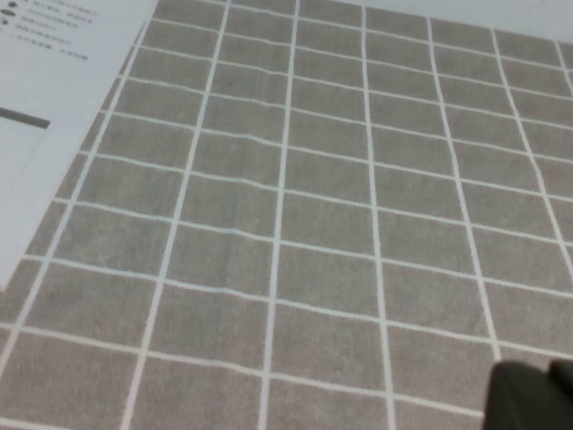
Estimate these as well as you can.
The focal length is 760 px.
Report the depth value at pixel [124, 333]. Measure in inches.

11.7

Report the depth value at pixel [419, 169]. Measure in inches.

17.0

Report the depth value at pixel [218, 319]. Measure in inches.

12.4

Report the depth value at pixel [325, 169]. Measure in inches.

16.2

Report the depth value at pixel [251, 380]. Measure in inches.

11.6

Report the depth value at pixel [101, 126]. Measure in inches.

15.6

